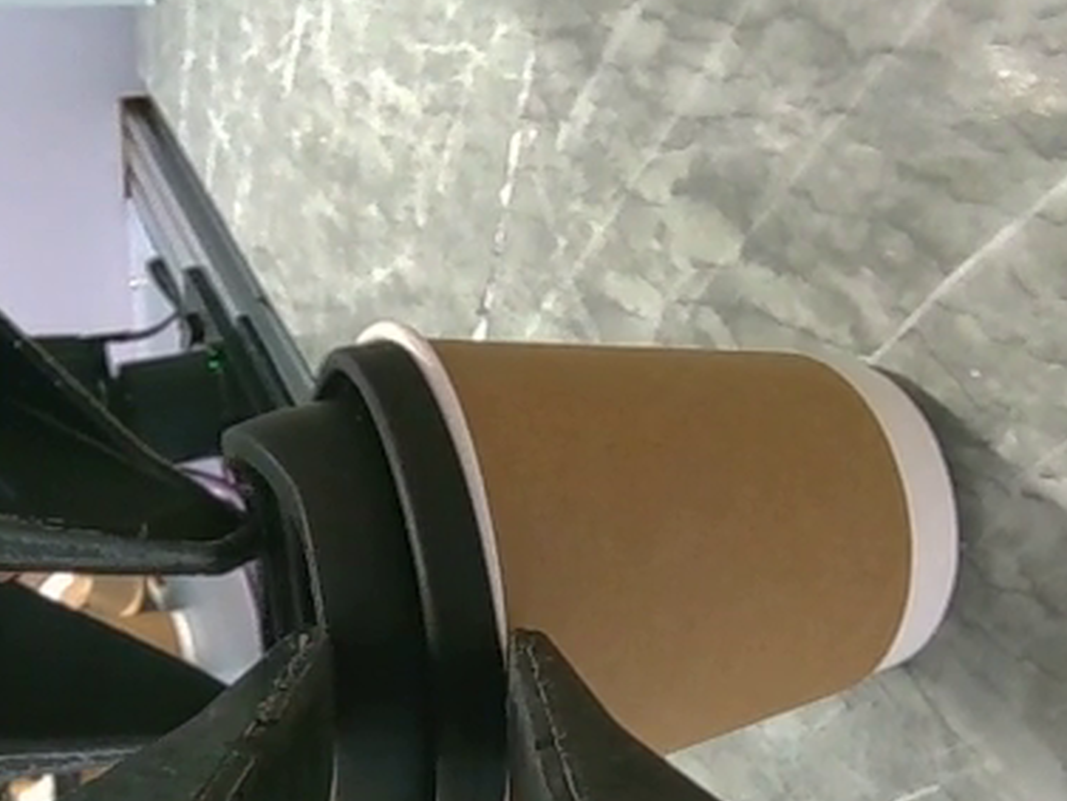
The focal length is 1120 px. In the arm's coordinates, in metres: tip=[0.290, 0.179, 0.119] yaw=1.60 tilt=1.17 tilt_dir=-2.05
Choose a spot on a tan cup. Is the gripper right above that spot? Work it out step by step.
Tan cup: at (717, 522)
Going straight down, the gripper lands at: (637, 600)
Offset right in the picture ≈ -0.001 m
Offset up in the picture ≈ 0.009 m
Picture right, in the arm's axes = (cos(yaw), sin(yaw)) = (cos(1.60), sin(1.60)) = (-0.029, 1.000)
Picture up, in the arm's axes = (-sin(yaw), cos(yaw)) = (-1.000, -0.029)
Move = offset right × picture right + offset up × picture up = -0.001 × (-0.029, 1.000) + 0.009 × (-1.000, -0.029) = (-0.009, -0.001) m
Target = tip + move = (0.290, 0.179) + (-0.009, -0.001) = (0.281, 0.178) m
Distance to move = √((-0.009)² + (-0.001)²) = 0.009 m
Lined up (within 0.02 m)? 0.009 < 0.02, so yes
